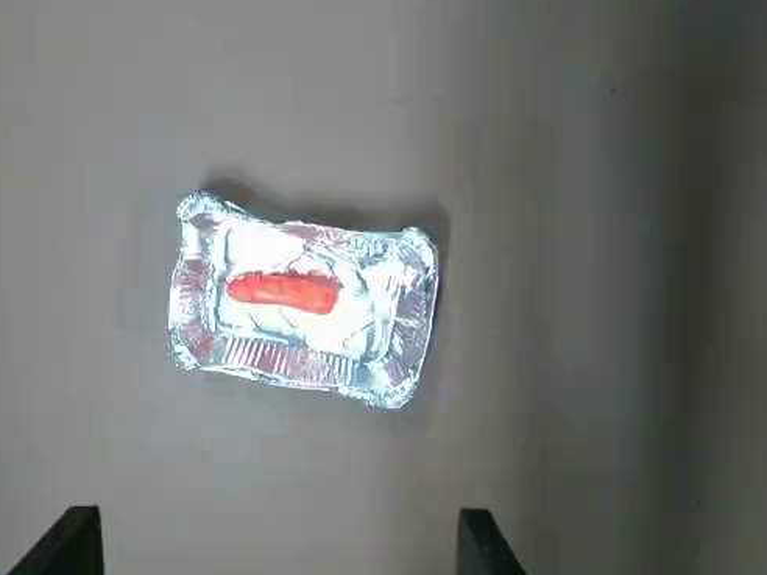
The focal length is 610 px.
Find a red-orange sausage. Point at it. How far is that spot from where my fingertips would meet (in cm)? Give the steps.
Where the fingertips would meet: at (284, 518), depth ≈ 15.6 cm
Red-orange sausage: at (284, 292), depth ≈ 52.7 cm
Forward = object depth - fingertip depth = 52.7 - 15.6 = 37.1 cm
Right of the fingertips ≈ -1.9 cm
Down from the fingertips ≈ -7.6 cm
Straight-line distance = √(forward² + right² + down²) = √(37.1² + (-1.9)² + (-7.6)²) = 37.9 cm
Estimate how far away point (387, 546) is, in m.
0.610
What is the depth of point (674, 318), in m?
0.535
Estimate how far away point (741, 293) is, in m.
0.526
